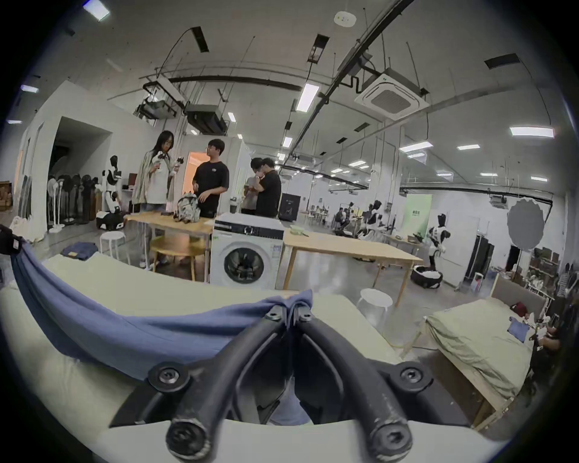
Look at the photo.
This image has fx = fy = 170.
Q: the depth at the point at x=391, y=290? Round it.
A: 2.5 m
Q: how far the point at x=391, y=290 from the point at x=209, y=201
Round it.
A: 3.1 m
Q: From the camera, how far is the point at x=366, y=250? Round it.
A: 1.7 m
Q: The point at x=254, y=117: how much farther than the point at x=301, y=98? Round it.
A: 4.4 m
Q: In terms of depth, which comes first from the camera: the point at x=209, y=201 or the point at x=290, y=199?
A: The point at x=209, y=201
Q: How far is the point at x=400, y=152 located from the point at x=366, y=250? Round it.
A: 6.3 m
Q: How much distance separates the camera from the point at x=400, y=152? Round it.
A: 5.6 m
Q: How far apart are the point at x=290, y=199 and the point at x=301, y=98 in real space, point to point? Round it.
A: 5.0 m
